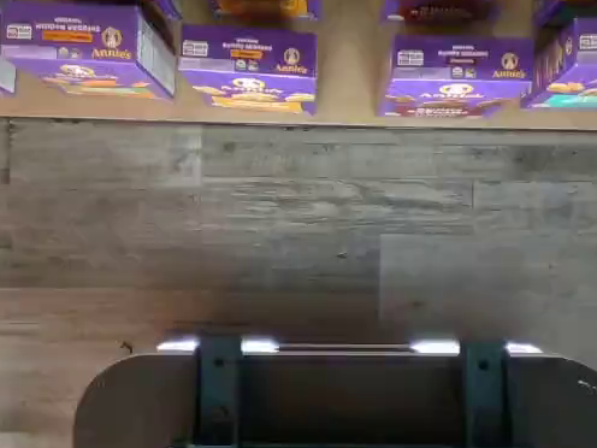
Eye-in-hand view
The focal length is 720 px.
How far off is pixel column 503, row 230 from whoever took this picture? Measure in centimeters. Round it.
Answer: 98 cm.
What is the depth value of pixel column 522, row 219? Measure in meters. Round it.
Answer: 0.98 m.
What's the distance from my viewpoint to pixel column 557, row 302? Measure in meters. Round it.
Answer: 0.98 m.
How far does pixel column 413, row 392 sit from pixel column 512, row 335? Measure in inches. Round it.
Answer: 15 in.
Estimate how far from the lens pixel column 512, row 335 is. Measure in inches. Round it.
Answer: 39 in.
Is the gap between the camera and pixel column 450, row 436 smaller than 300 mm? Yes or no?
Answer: No.
